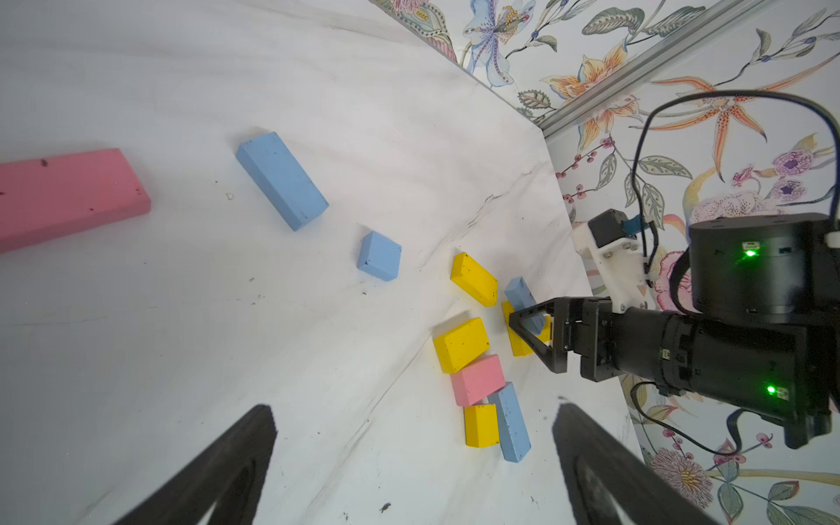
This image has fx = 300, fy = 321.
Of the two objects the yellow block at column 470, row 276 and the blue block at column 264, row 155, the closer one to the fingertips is the blue block.
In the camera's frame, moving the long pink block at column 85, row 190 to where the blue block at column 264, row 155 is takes 1.9 in to the right, 1.4 in up and 2.4 in forward.
